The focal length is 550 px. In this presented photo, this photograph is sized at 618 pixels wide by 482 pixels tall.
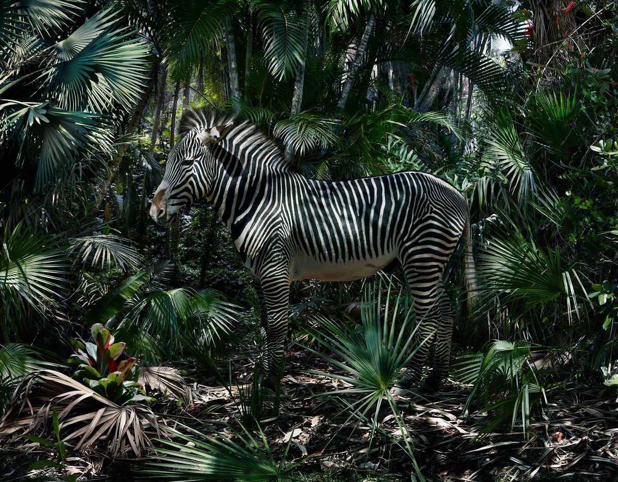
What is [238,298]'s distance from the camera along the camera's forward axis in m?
9.02

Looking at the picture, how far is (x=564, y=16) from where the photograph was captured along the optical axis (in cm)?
521

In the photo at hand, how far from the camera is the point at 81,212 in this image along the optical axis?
7.27 meters

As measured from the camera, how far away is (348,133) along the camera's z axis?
22.3ft

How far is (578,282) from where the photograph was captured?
3.76 m

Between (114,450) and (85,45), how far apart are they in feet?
13.1

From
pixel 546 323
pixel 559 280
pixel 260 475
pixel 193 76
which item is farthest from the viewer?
pixel 193 76

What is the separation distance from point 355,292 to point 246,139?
9.51ft

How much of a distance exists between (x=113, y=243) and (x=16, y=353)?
5.38 feet

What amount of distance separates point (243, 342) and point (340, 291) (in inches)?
51.2

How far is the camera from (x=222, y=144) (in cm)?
494

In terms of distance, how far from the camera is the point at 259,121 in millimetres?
6508

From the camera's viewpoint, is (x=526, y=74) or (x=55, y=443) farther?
(x=526, y=74)

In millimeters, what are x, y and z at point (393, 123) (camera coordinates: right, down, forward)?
(1074, -1492, 7055)

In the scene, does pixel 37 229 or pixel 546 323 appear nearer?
pixel 546 323

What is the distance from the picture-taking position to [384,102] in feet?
27.1

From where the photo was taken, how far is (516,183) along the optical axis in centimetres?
533

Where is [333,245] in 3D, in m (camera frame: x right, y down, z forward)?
(0.22, 0.04, 4.90)

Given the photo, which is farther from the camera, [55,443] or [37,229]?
[37,229]

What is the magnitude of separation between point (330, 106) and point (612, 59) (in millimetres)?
4229

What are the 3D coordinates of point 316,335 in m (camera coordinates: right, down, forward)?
(0.09, 1.07, 6.27)

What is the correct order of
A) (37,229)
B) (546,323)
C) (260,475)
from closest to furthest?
(260,475)
(546,323)
(37,229)

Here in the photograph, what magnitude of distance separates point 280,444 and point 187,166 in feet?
7.85
